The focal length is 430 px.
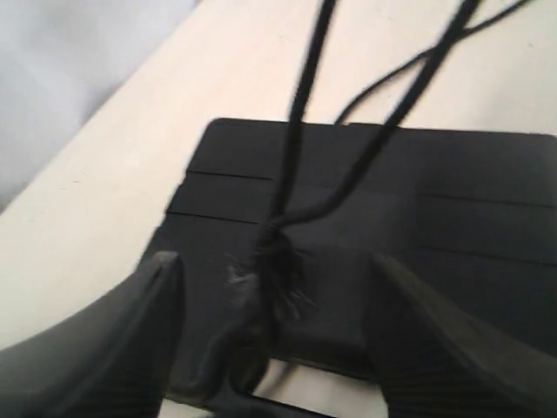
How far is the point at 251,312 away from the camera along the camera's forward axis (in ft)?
0.826

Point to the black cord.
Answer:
(304, 104)

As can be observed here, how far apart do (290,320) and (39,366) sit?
198 mm

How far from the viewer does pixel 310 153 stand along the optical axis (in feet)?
1.021

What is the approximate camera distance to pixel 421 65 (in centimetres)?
42.2

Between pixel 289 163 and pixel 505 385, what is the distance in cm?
25.7

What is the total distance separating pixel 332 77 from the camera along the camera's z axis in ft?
1.472

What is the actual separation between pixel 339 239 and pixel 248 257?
0.059 metres

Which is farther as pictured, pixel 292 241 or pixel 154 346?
pixel 292 241

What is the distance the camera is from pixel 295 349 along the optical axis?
0.249m

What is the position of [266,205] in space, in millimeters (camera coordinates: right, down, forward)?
(-7, 11, 293)

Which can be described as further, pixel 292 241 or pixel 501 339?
pixel 292 241

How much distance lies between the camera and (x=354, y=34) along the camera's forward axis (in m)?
0.477

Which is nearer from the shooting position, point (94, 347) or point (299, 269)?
point (94, 347)

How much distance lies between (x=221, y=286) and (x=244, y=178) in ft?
0.271

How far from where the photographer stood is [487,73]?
0.394m

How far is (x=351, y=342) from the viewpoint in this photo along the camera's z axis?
0.237m

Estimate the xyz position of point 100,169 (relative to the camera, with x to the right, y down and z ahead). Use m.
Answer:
(-0.187, -0.021, 0.456)
